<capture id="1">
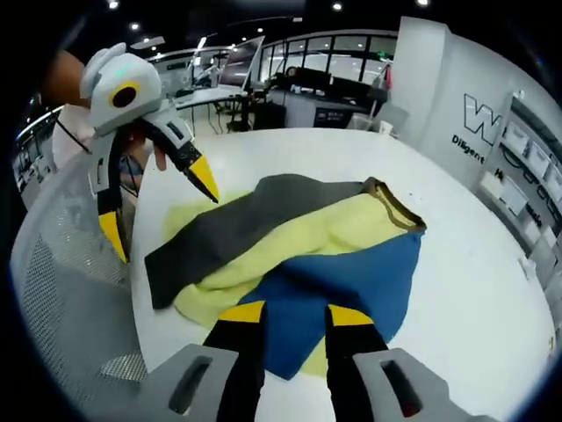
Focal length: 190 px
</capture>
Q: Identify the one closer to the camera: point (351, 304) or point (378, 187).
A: point (351, 304)
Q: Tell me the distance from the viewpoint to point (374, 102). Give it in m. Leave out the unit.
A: 2.010
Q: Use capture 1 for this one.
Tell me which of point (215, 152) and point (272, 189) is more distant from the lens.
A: point (215, 152)
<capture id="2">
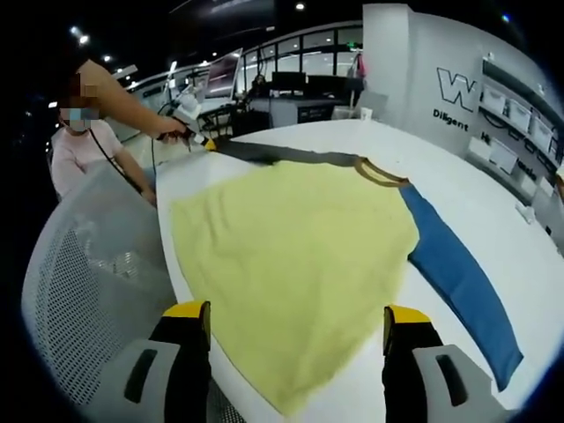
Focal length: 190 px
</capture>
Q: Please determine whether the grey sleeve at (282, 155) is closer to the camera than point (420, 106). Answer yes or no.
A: Yes
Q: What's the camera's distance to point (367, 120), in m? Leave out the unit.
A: 0.903
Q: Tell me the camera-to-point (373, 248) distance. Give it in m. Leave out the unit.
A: 0.230
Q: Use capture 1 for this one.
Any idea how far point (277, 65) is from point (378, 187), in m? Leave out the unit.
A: 6.030
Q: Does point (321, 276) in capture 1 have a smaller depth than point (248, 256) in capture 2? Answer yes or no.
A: Yes
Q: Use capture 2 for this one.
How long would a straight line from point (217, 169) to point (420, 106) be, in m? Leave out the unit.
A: 2.688
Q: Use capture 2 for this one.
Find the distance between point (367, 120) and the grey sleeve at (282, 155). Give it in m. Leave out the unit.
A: 0.759
